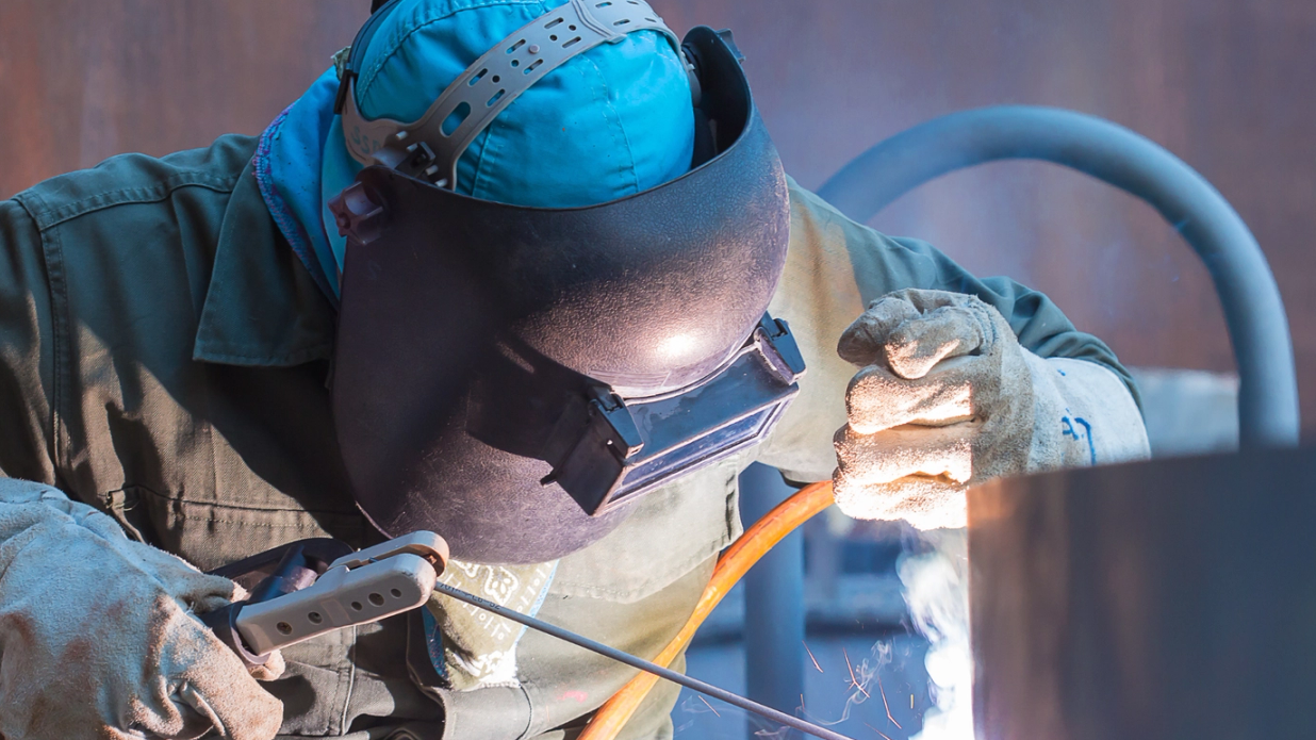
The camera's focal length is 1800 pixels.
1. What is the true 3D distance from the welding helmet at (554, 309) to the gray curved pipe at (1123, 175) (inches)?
Approximately 23.8 inches.
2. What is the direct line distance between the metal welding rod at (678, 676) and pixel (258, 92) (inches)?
Approximately 41.1 inches.
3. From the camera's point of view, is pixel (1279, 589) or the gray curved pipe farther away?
The gray curved pipe.
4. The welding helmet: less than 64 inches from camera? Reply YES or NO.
YES.
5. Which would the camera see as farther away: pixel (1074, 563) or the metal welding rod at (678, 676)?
The metal welding rod at (678, 676).
